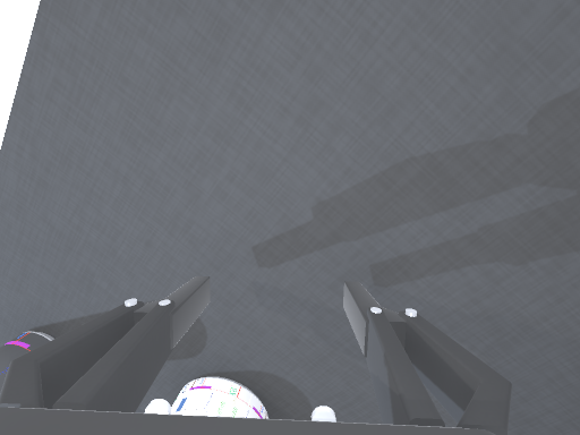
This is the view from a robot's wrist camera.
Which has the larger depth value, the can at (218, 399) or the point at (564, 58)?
can at (218, 399)
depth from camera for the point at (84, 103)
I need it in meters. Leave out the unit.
0.151
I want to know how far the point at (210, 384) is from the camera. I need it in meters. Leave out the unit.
0.199
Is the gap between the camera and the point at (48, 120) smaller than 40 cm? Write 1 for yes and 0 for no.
1
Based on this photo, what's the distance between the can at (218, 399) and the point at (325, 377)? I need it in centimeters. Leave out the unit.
8.6
